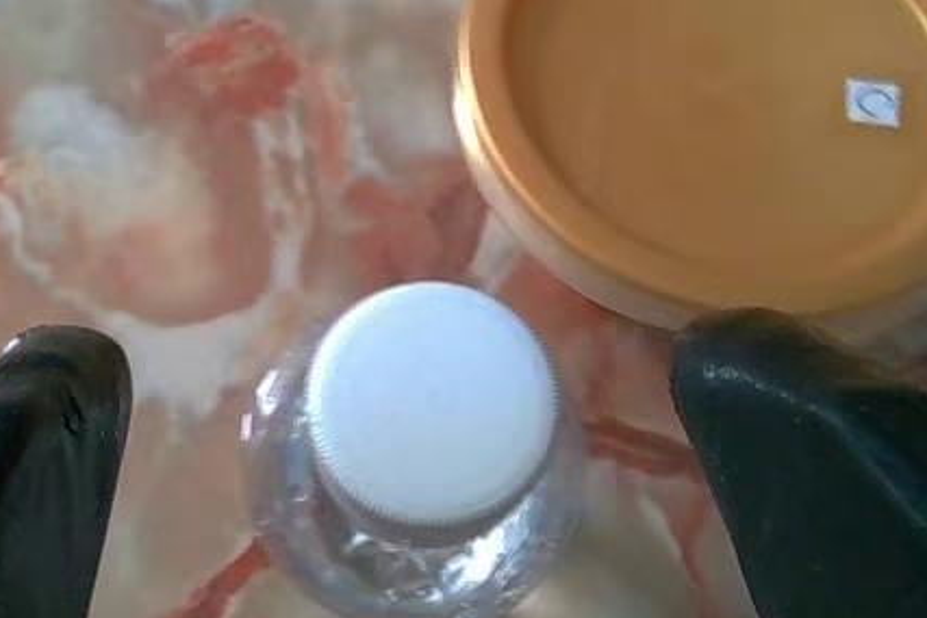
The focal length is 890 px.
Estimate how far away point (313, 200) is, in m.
0.252
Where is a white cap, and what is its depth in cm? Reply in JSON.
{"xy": [433, 402], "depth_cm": 10.0}
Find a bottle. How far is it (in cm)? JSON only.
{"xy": [413, 449], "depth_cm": 9.8}
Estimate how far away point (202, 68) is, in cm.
26.7
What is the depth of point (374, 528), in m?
0.101
